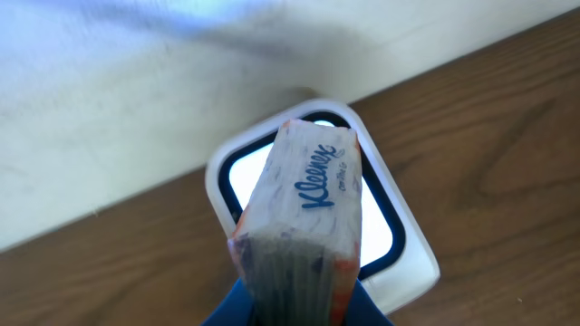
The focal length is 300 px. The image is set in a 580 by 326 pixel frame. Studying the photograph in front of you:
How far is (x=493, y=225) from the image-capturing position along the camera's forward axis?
0.647 ft

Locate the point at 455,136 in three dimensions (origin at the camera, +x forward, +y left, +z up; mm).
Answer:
(226, -127, 21)

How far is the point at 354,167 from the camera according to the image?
3.00 inches

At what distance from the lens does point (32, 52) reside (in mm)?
132

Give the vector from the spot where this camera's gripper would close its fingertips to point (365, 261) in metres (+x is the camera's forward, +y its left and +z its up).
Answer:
(0.048, -0.037, -0.014)

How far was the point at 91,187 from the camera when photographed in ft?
0.757

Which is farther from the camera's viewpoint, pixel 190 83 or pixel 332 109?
pixel 190 83

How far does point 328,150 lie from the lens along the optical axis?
79 mm

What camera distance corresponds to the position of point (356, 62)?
212mm

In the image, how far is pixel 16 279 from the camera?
250 millimetres

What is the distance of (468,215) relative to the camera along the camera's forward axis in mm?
203

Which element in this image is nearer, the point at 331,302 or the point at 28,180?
the point at 331,302

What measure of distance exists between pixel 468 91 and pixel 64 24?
0.268 m

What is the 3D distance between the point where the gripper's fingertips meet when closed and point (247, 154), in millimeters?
73

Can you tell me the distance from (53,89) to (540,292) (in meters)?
0.300

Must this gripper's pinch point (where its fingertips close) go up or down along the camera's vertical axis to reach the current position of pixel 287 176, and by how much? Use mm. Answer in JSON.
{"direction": "up", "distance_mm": 31}

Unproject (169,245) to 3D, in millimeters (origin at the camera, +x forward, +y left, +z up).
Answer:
(236, 98, -67)

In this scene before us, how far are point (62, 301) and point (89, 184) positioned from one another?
0.099 m

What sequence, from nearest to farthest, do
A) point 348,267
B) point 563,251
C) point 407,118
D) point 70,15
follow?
point 348,267
point 70,15
point 563,251
point 407,118

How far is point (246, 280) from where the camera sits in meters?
0.063

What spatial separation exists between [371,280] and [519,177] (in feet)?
0.477

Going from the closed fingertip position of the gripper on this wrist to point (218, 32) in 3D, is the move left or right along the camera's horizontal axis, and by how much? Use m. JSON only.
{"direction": "left", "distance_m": 0.037}

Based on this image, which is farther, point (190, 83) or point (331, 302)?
point (190, 83)

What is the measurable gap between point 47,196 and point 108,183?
0.042 metres

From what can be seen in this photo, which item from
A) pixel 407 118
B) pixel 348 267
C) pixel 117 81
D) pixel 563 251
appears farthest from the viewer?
pixel 407 118

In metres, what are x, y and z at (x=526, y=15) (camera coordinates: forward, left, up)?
(0.236, -0.191, 0.119)

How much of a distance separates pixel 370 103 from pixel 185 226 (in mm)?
185
